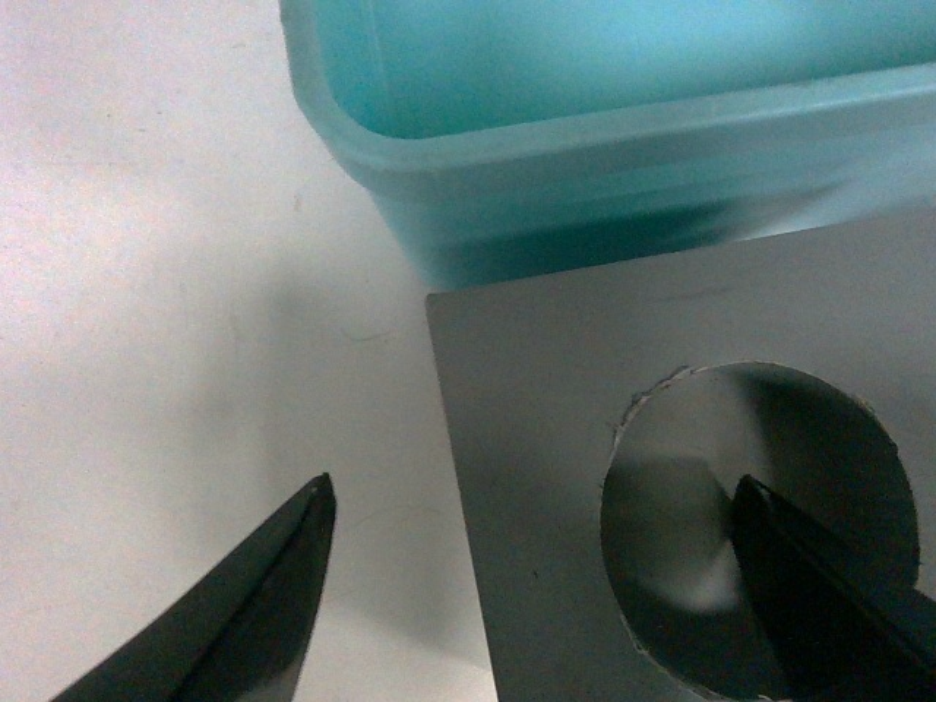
I want to know how far the cube at (541, 438) is from the camera. Report lengths in cm. Roughly is fine. Tell me briefly. Answer: Estimated at 9 centimeters.
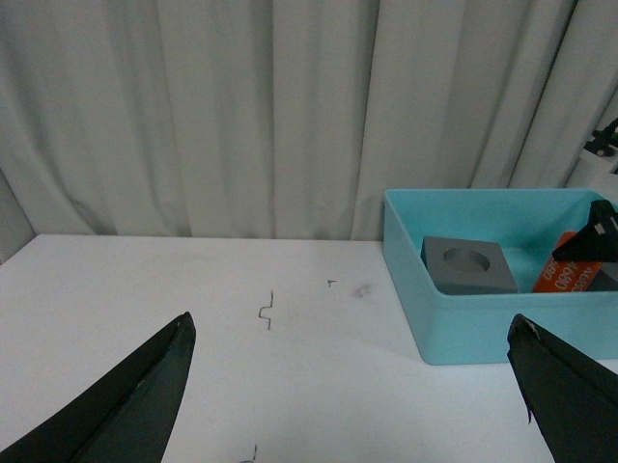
I want to know how far the blue box at (463, 327) is from the camera. Report lengths in cm. Roughly is fine. Tell me briefly. Answer: Estimated at 37 centimeters.
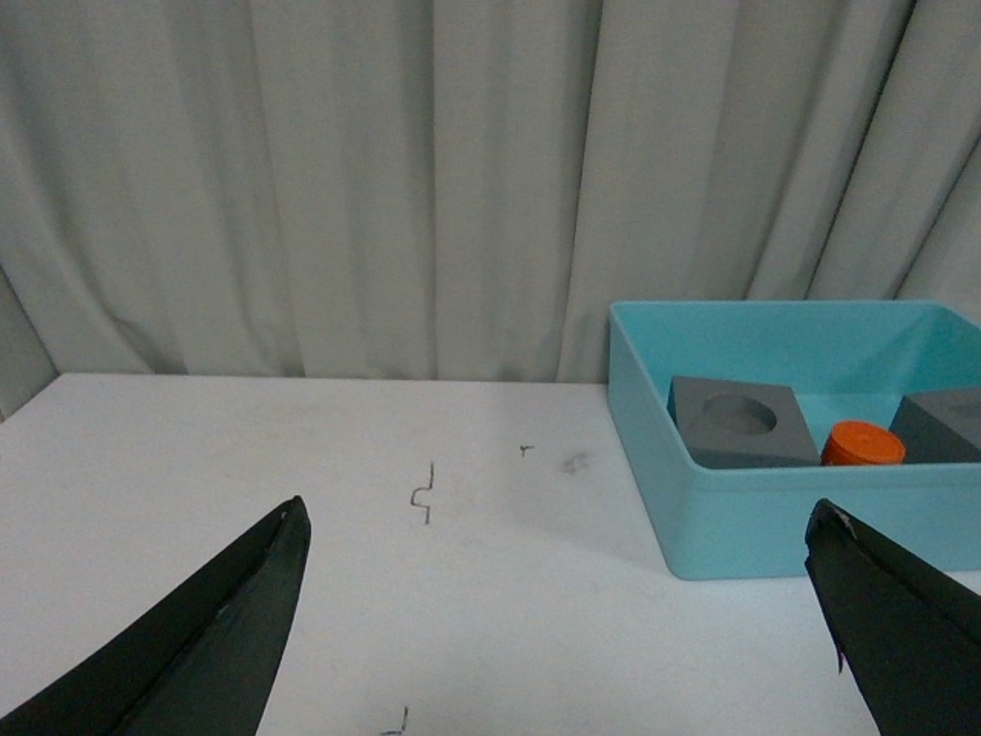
I want to know how far the box at (736, 529) is from the camera. Report lengths in cm. Roughly is fine. Tell me briefly. Answer: Estimated at 38 centimeters.
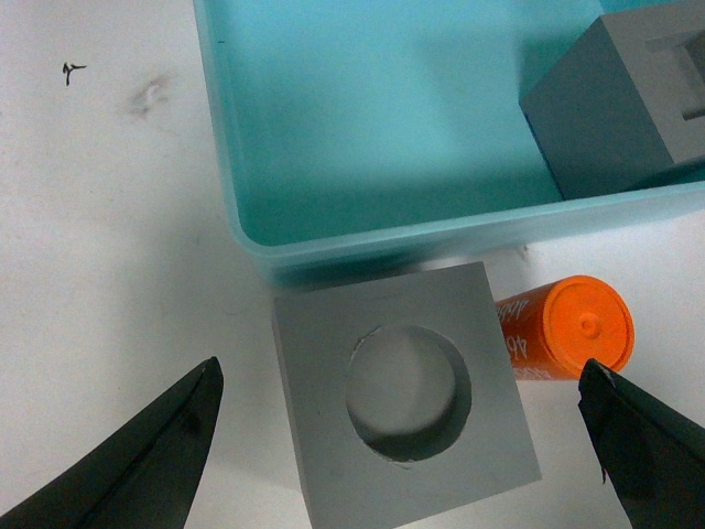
I want to know how far the round-recess cube is from the camera. Report lengths in cm. Roughly is fine. Tell me briefly. Answer: Estimated at 17 centimeters.
